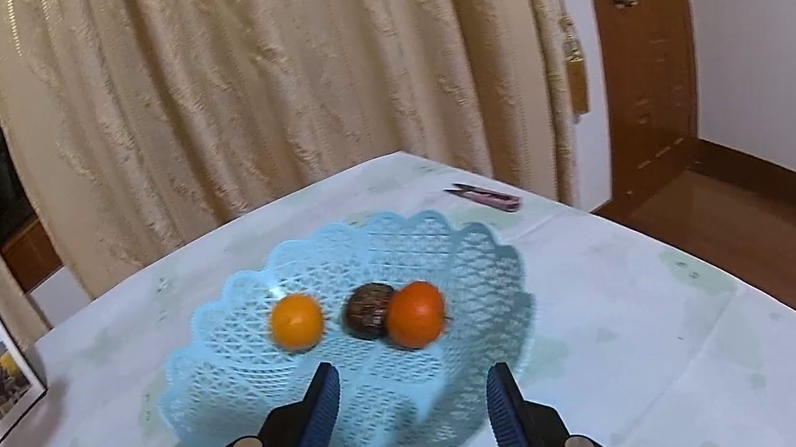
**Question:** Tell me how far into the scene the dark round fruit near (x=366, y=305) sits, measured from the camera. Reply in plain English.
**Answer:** Maybe 24.8 cm.

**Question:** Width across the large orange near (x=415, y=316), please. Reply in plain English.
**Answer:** Around 3.3 cm, I'd say.

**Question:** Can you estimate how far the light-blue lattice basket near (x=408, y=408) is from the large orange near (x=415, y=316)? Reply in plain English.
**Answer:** I get 5.2 cm.

